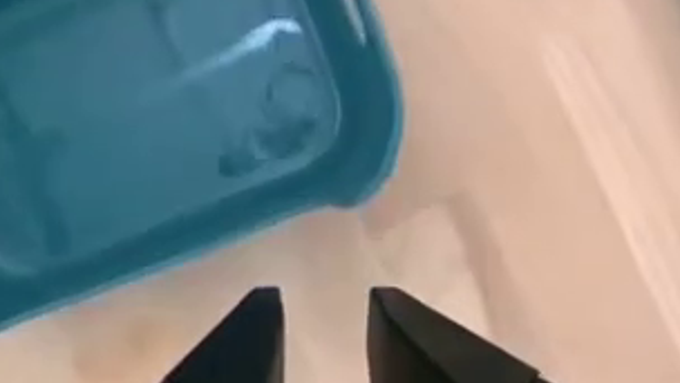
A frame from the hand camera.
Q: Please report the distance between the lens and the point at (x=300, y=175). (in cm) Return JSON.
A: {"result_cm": 29.8}
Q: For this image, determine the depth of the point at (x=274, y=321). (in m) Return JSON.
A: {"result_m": 0.093}
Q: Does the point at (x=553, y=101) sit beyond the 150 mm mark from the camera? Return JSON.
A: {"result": true}
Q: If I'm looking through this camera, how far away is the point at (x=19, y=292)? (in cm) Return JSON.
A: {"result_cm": 28.9}
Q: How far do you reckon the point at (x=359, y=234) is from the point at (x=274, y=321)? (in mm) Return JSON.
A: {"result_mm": 215}
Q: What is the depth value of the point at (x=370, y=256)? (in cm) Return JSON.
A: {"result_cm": 30.8}
